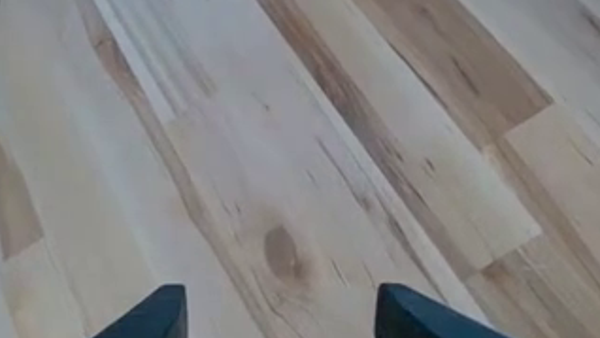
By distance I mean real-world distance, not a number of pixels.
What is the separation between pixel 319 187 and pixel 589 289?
132 mm

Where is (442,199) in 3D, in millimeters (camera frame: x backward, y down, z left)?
(-309, 15, -69)

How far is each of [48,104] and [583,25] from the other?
315mm

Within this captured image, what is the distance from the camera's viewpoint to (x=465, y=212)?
305 millimetres

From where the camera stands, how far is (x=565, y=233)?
291 millimetres

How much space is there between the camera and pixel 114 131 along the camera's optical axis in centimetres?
37.0

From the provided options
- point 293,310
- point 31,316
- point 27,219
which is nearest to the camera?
point 293,310

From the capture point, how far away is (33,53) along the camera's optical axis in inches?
16.10

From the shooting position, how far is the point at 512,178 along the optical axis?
1.005 ft

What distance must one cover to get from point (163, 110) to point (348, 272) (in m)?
0.150

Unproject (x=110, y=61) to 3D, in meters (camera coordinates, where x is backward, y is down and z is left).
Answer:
(-0.391, -0.070, 0.124)

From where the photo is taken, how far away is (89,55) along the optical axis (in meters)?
0.396

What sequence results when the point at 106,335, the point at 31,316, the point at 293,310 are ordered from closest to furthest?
the point at 106,335
the point at 293,310
the point at 31,316

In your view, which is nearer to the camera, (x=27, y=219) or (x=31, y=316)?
(x=31, y=316)

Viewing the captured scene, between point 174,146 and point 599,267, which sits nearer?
point 599,267

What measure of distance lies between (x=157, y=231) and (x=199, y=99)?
0.083 m

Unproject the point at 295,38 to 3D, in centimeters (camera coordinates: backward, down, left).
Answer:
(-36.5, -7.6, 0.4)

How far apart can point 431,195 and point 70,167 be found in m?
0.214

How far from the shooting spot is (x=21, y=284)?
1.126 feet

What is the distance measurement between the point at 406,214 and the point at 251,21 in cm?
15.4

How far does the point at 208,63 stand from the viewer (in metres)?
0.373

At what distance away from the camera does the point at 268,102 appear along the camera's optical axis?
352mm

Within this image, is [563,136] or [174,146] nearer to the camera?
[563,136]
